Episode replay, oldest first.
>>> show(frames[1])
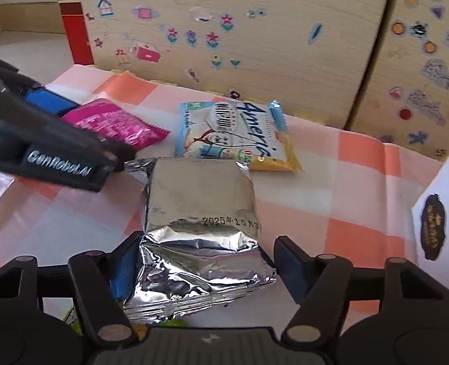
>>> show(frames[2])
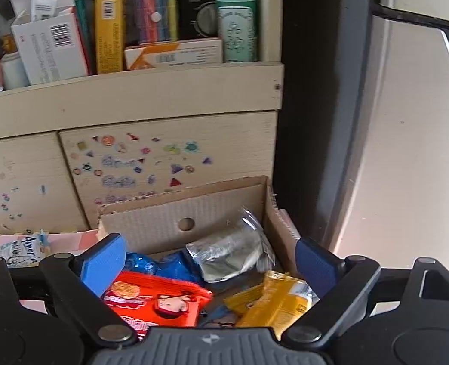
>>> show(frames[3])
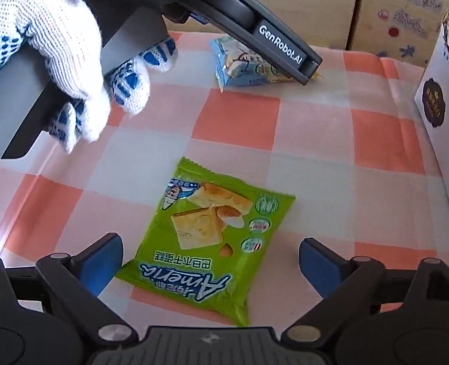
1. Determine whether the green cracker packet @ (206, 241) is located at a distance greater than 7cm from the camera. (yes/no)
Yes
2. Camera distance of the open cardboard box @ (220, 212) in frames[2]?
I'd estimate 36.1cm.
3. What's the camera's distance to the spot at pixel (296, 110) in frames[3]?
It's 22.4cm away.
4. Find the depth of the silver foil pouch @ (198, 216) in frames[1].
12.6cm from the camera.
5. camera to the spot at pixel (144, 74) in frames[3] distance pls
Estimated at 15.1cm.
